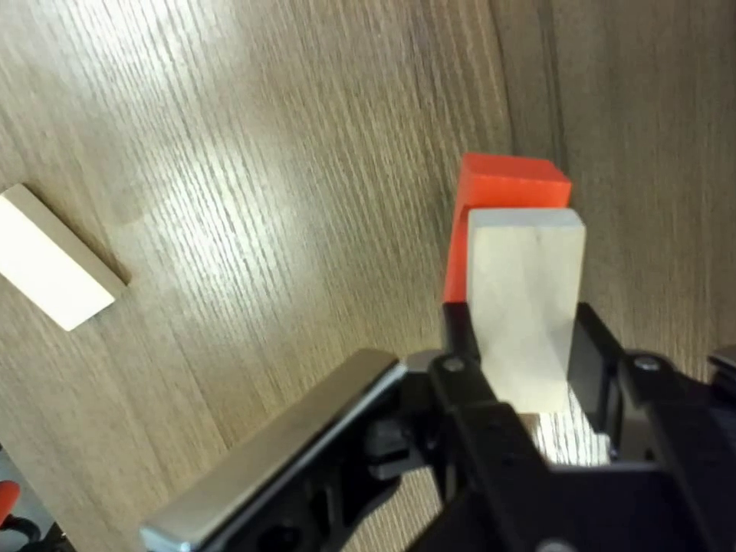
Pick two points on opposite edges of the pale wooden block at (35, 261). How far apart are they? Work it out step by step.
True span ≈ 3.2 cm
Opposite edges: (14, 284), (68, 229)
Span in the image = sqrt((68 - 14)^2 + (284 - 229)^2) = 77 px
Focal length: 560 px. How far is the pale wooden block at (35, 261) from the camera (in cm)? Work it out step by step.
Distance from the camera = focal length * true span / span in the image = 560 * 3.2 / 77 = 23.3 cm
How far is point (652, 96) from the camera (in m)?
0.244
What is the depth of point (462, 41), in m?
0.227
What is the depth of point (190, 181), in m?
0.240
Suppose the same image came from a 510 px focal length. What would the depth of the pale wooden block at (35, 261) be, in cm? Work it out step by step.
Distance from the camera = focal length * true span / span in the image = 510 * 3.2 / 77 = 21.2 cm
